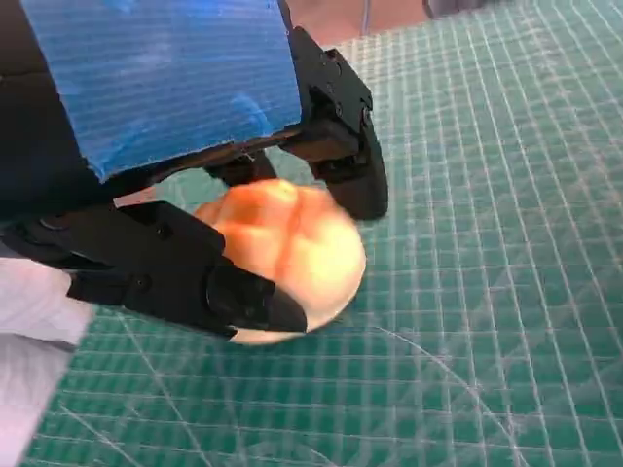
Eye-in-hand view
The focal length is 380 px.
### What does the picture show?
A black robotic gripper with blue tape on it holds a rounded, pale orange object over a green gridded mat.

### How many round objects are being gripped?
Just one.

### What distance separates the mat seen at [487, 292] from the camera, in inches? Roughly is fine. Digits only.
6

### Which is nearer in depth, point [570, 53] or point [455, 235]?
point [455, 235]

